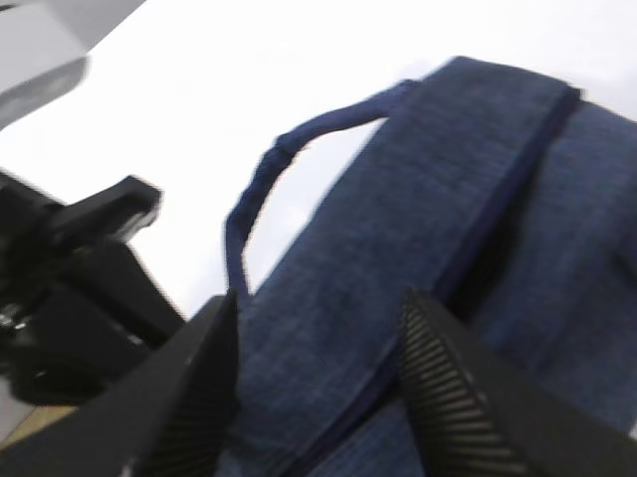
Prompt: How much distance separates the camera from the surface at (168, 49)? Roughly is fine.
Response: 64 centimetres.

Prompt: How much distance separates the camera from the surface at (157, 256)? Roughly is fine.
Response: 47 centimetres.

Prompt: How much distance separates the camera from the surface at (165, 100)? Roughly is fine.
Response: 59 centimetres.

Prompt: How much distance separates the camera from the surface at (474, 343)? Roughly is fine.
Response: 9 centimetres.

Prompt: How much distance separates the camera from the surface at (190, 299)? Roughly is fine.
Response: 43 centimetres.

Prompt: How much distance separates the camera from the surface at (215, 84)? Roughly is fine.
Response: 57 centimetres.

